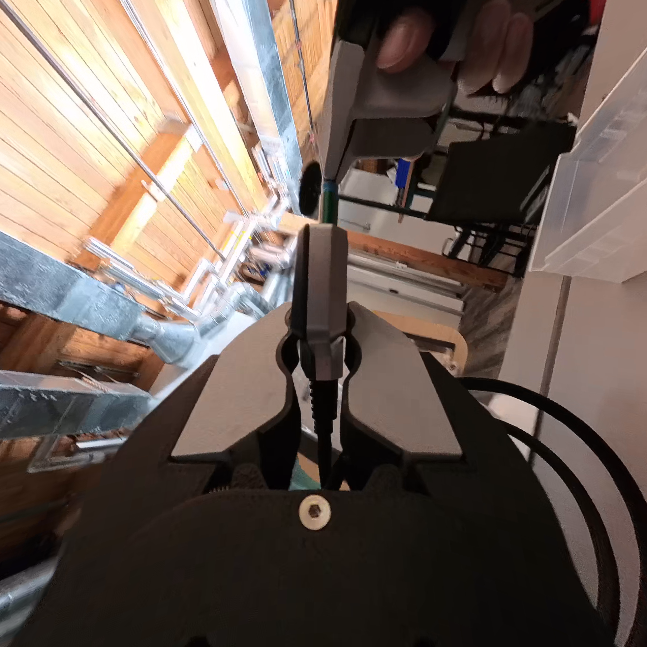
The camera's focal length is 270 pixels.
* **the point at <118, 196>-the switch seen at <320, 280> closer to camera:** switch seen at <320, 280>
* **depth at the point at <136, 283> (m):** 2.02
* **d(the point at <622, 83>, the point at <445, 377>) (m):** 0.50
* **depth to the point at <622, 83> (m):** 0.32
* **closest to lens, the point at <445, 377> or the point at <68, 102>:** point at <445, 377>
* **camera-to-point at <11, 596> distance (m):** 1.84
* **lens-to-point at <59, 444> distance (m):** 2.23
